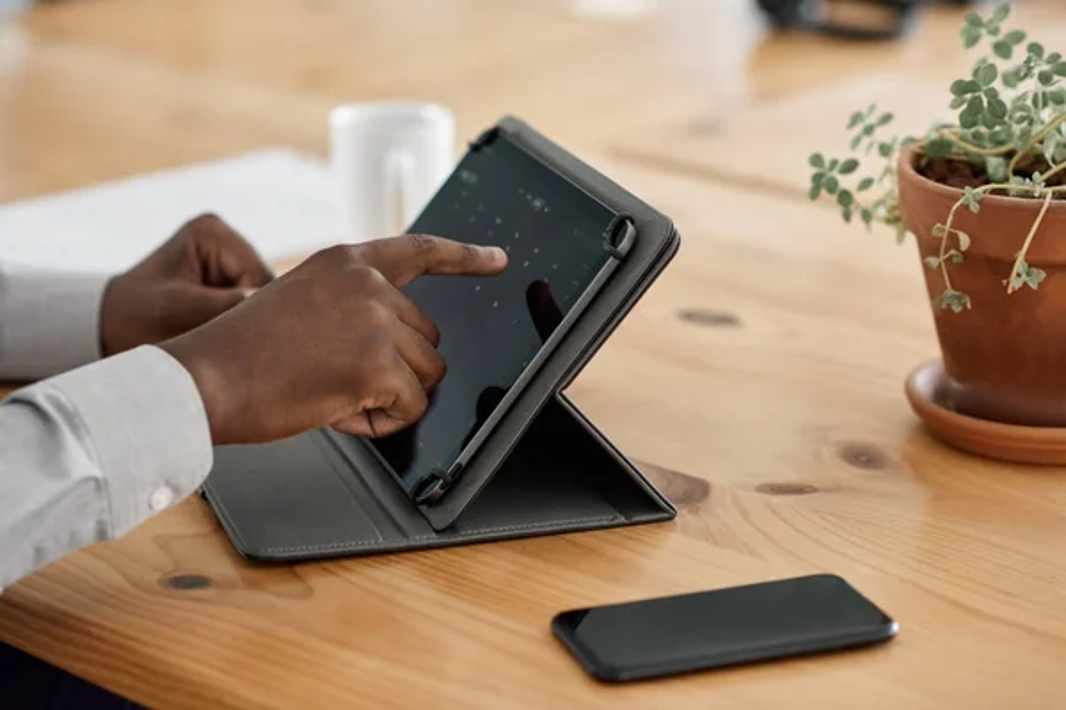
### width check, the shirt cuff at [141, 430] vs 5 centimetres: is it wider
Yes.

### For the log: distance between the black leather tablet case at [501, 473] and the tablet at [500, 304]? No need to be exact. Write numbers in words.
Nine centimetres.

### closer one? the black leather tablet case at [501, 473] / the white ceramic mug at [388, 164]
The black leather tablet case.

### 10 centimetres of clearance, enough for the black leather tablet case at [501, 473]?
No.

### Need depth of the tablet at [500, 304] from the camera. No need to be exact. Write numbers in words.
One hundred thirty-six centimetres.

